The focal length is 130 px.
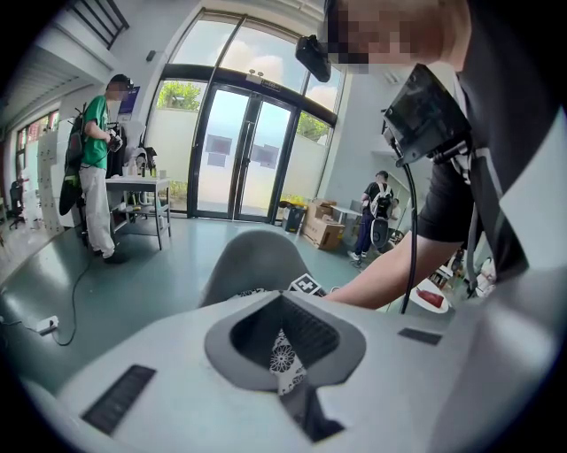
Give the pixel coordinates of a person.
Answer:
(92, 177)

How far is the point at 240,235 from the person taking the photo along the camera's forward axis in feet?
1.435

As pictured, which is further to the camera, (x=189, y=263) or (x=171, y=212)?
(x=171, y=212)

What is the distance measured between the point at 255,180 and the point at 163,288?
2145 mm

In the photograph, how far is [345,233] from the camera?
286.2cm

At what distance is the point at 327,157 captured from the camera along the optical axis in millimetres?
2640

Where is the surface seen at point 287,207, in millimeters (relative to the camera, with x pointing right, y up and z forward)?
(104, 360, 2579)

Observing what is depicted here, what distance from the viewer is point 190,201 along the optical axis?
204.2 centimetres

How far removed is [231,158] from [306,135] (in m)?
1.519

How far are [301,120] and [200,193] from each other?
2.351 m

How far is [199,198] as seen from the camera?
2.151 metres

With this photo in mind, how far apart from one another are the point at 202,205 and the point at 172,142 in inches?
47.73

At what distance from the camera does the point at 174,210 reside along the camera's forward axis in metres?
2.011

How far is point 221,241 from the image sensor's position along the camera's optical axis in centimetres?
177.7

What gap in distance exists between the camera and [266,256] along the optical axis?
48.4 cm

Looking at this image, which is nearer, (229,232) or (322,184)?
(229,232)

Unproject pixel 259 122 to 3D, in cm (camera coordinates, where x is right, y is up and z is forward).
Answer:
(-40.4, 182.6, 198.9)

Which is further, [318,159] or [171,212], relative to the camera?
[318,159]
